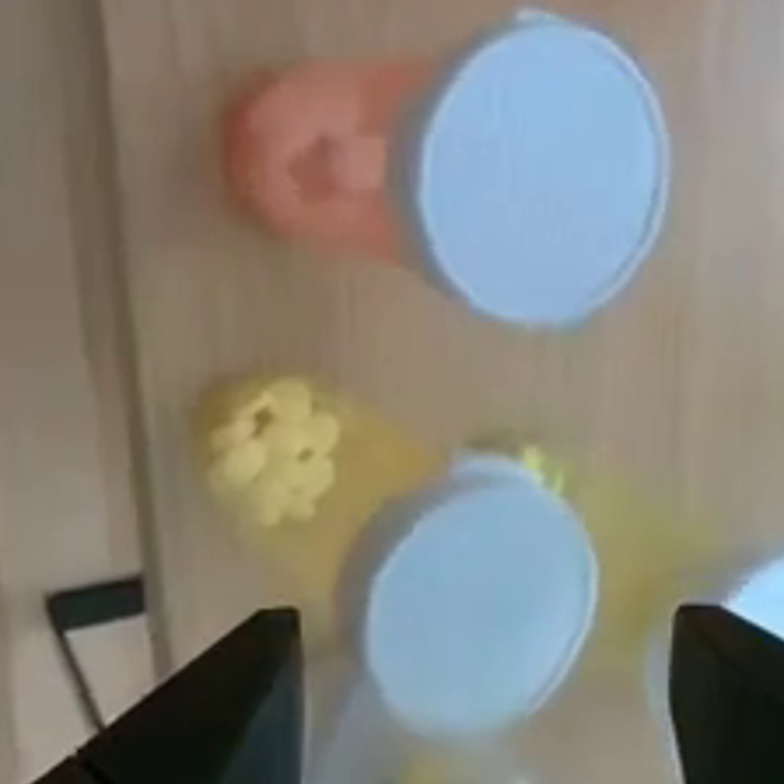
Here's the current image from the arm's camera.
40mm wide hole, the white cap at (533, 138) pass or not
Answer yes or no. Yes.
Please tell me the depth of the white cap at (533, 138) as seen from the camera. 98mm.
